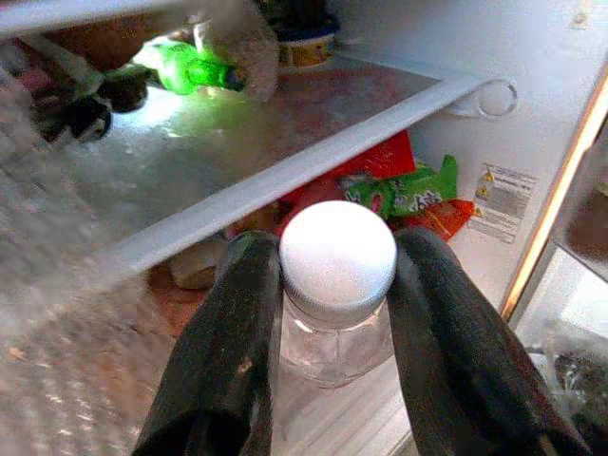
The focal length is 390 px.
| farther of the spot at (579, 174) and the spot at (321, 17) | the spot at (321, 17) |
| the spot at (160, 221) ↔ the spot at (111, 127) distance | 7 inches |
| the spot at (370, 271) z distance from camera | 3 inches |
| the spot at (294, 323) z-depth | 4 inches |
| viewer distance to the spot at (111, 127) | 16 inches |
